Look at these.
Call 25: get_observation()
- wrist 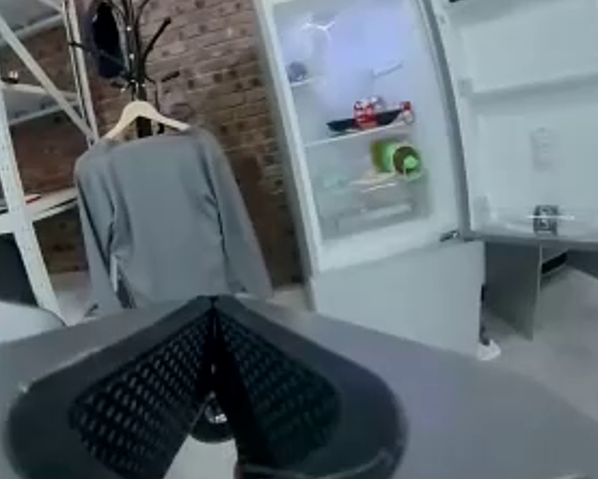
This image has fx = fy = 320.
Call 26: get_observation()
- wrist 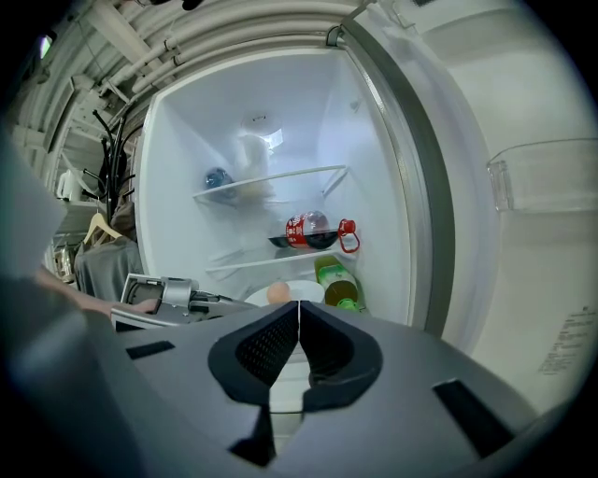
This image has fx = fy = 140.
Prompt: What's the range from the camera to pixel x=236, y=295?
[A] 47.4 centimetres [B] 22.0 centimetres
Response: A

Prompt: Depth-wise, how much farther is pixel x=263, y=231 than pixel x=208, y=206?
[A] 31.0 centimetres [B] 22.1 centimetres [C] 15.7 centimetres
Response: B

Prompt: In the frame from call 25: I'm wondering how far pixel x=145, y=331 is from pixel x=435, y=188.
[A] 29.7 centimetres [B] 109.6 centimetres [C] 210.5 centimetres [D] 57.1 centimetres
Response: B

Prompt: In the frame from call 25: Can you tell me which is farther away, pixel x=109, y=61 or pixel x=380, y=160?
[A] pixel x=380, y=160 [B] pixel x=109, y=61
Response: A

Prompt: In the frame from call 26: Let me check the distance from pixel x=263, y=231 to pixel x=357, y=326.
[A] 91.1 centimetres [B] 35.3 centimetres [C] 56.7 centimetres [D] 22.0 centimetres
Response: C

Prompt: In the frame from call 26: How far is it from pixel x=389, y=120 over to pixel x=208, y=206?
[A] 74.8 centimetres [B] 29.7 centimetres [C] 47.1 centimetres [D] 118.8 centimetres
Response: C

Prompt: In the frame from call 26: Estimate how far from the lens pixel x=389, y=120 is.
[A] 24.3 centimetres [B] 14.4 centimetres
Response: B

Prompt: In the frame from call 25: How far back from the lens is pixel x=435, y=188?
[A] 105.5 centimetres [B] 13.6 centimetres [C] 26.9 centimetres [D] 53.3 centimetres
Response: A

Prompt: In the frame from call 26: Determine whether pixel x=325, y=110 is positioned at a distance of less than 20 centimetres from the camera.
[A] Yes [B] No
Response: B

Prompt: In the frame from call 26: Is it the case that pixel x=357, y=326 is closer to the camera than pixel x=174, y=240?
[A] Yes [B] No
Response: A

